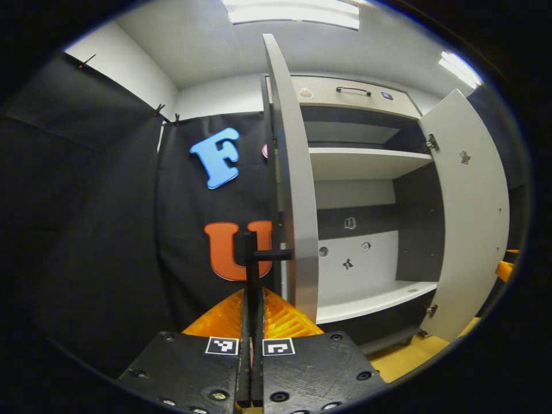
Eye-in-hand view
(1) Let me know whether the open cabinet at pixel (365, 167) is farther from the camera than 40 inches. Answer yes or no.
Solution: no
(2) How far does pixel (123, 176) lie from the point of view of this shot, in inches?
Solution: Its depth is about 18.2 inches.
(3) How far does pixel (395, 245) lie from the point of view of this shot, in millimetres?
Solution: Depth: 592 millimetres.
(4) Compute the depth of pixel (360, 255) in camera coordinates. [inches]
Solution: It's about 23.2 inches away.
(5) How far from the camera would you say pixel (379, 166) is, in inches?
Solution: That's 17.5 inches.
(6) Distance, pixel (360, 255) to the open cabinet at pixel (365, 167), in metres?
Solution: Close to 0.350 metres.
